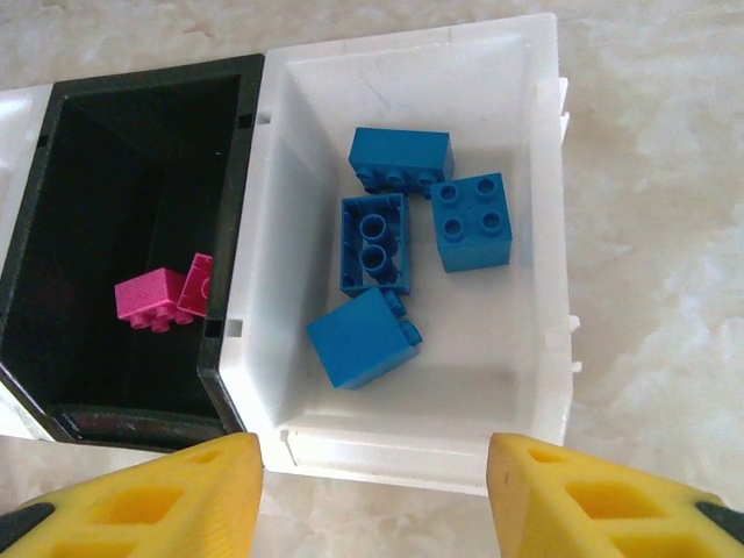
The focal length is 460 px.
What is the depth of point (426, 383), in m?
0.22
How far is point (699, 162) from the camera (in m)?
0.22
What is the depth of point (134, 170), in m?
0.27
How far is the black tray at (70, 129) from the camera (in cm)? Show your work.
Physical span ~ 18.4 cm
Edge pixels: (116, 447), (137, 72)
Span in the image = sqrt((137 - 116)**2 + (447 - 72)**2) = 376 px
Depth = focal length * physical span / span in the image = 460 * 18.4 / 376 = 22.5 cm
